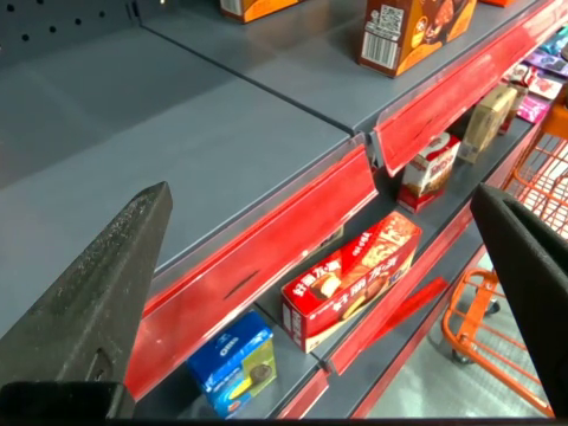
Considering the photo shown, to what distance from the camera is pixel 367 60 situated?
0.327m

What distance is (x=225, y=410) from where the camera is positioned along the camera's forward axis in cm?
50.2

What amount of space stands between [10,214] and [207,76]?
17.6 cm

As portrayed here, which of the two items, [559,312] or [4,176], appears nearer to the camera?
[559,312]

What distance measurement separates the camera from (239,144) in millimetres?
260

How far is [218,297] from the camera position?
211 millimetres

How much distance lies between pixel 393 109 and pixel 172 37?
22.0 centimetres

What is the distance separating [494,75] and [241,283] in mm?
333

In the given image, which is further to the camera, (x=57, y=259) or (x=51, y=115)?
(x=51, y=115)

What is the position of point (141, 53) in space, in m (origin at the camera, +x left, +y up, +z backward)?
(0.125, 0.140, -0.350)

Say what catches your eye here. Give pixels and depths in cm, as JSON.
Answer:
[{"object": "grey shelf", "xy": [208, 130], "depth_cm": 27.2}]

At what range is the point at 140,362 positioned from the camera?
18.6 cm

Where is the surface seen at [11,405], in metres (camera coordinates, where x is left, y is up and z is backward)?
(0.043, -0.030, -0.062)

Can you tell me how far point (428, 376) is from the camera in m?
1.010

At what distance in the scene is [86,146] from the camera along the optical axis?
0.864 ft

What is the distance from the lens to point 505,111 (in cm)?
81.3

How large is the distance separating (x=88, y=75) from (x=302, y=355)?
18.18 inches

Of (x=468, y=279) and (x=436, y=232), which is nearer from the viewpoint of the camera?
(x=436, y=232)
